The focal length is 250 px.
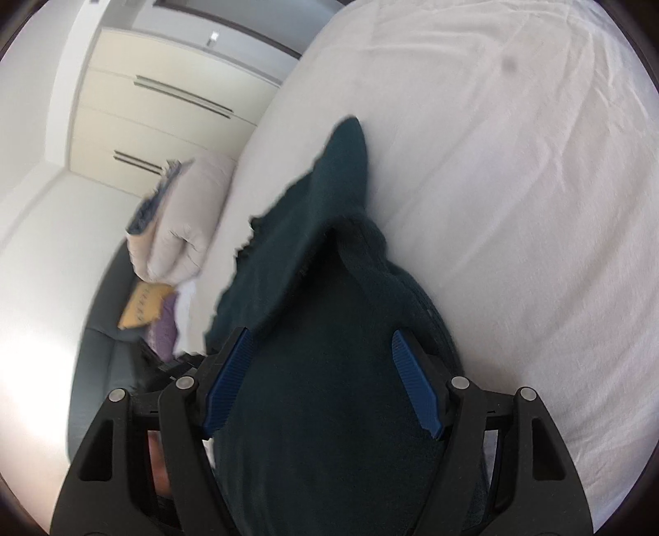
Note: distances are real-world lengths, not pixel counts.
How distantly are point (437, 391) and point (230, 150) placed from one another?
2.794 metres

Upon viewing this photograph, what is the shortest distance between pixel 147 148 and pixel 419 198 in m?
3.128

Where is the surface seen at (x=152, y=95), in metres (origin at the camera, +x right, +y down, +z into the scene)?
(-1.674, -1.721, 1.651)

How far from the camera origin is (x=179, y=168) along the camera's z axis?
123.1 cm

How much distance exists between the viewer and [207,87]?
1.711m

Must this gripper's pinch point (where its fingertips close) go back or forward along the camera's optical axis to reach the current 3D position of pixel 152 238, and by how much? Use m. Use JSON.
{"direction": "forward", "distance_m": 1.063}

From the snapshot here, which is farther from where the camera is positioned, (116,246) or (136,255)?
(116,246)

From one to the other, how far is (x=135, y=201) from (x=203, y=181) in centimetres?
226.7

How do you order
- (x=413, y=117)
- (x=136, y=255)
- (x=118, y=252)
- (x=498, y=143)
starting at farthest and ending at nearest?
(x=118, y=252) > (x=136, y=255) > (x=413, y=117) > (x=498, y=143)

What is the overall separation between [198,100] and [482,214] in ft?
8.671

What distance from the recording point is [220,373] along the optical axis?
0.076m

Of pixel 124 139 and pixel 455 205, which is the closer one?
pixel 455 205

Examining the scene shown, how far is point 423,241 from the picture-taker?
5.71 inches

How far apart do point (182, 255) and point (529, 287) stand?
1.489 meters

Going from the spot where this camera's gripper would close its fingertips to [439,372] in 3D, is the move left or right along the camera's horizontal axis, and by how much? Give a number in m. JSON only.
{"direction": "right", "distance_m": 0.039}

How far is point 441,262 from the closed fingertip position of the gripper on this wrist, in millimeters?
77

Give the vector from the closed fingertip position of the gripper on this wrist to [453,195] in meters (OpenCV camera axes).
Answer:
(0.076, -0.081, 0.002)

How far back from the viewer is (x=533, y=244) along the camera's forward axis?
8.6 centimetres

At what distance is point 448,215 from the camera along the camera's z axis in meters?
0.132

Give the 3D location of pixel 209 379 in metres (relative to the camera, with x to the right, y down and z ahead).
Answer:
(-0.037, 0.035, 0.072)

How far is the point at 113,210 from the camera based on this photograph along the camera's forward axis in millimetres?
2236

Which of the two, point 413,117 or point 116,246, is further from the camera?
point 116,246

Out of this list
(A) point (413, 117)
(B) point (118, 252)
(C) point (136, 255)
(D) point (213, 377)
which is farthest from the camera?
(B) point (118, 252)

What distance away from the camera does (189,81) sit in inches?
64.17

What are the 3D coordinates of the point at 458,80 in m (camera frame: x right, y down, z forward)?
(0.106, -0.148, 0.137)

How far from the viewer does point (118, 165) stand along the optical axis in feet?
7.173
